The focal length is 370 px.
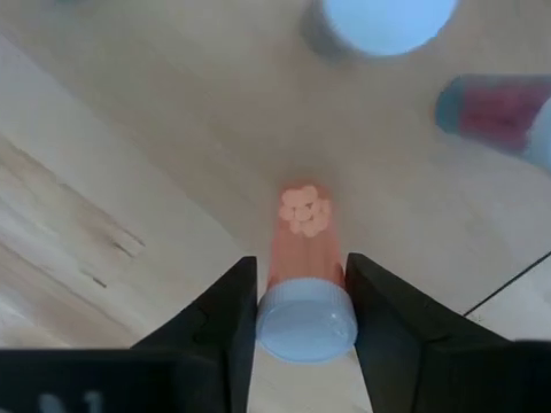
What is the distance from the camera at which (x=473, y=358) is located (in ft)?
0.169

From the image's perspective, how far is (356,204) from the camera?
152mm

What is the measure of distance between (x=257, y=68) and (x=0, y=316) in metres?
0.212

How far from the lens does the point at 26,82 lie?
171 millimetres

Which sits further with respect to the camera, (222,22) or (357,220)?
(357,220)

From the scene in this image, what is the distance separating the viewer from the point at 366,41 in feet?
0.244

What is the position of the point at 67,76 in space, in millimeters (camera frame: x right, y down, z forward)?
(-98, -61, 170)

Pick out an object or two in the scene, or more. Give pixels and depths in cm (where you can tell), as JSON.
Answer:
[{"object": "pink bottle", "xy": [304, 246]}, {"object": "shelf board", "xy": [179, 172], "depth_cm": 18.8}]

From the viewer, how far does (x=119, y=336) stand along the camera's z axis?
22.2 centimetres

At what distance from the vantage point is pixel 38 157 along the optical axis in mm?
183

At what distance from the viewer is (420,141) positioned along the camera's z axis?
144 millimetres

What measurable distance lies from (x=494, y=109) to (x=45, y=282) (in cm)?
23.0

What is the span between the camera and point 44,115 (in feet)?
0.578

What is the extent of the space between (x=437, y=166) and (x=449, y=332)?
0.325 ft

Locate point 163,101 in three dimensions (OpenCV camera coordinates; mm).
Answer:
(-53, -49, 172)

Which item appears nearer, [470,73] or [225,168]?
[470,73]

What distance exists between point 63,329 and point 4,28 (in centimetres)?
16.6
